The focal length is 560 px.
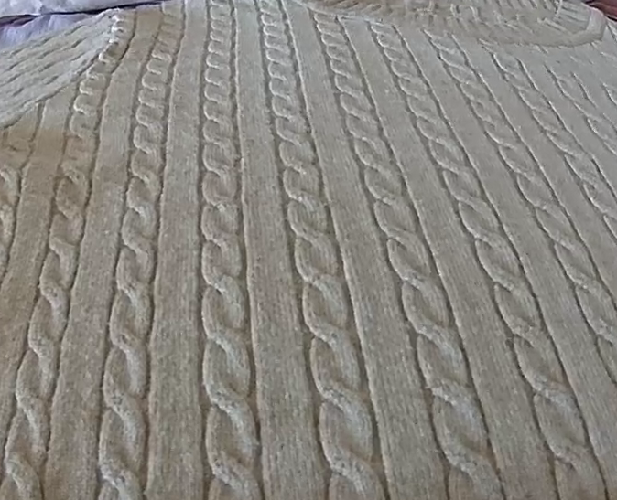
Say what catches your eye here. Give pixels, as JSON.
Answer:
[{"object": "beige cable-knit sweater", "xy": [303, 288]}]

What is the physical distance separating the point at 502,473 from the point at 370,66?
0.567 feet

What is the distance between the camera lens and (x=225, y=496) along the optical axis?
0.11 metres

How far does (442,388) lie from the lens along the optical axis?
0.12 m

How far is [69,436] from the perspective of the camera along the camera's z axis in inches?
4.51

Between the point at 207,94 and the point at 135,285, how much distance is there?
0.323 ft

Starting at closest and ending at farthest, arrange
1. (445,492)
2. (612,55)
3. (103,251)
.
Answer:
1. (445,492)
2. (103,251)
3. (612,55)

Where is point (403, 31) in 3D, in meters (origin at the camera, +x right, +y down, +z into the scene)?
(0.045, -0.108, 0.257)

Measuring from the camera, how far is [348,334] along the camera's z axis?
134 mm

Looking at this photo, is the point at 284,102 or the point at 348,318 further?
the point at 284,102

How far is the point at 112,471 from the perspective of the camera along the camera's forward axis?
0.356 feet

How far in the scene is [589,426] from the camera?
117 mm

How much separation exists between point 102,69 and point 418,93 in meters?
0.14

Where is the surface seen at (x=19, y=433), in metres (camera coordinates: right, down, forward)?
(-0.068, 0.040, 0.114)

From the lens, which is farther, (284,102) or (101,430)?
(284,102)

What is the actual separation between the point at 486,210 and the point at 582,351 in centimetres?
5.4

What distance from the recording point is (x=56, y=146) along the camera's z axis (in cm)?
19.2

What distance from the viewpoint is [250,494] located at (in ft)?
0.35
